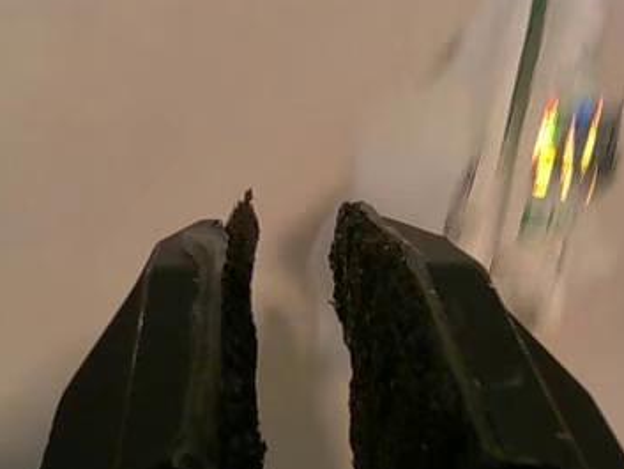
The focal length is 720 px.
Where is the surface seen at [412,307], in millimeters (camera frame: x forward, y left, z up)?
(76, -10, -7)

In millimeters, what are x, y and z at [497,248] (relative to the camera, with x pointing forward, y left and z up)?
(146, -36, -2)

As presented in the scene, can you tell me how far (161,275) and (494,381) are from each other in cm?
3.5

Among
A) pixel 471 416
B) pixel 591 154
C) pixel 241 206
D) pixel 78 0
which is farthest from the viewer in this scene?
pixel 78 0

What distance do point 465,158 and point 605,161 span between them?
29 millimetres

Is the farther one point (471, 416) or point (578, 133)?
point (578, 133)

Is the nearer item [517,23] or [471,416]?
[471,416]

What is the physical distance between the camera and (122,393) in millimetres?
65

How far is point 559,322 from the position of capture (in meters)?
0.145

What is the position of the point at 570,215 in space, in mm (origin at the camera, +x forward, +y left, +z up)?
(153, -52, 4)

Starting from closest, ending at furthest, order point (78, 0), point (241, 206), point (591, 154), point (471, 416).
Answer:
point (471, 416) → point (241, 206) → point (591, 154) → point (78, 0)

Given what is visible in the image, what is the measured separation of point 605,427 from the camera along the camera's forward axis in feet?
0.220

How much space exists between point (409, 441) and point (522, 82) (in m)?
0.112

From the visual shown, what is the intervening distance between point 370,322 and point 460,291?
1.5 centimetres

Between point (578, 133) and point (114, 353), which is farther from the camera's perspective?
point (578, 133)

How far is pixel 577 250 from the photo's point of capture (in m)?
0.151

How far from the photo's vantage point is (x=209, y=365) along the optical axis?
0.066 metres

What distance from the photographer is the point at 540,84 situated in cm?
16.3

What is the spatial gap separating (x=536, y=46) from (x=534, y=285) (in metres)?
0.059

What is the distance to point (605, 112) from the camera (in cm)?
16.7

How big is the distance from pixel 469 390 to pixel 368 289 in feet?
0.086

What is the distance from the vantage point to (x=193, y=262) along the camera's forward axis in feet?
0.255

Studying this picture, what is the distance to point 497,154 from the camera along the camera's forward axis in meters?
0.153
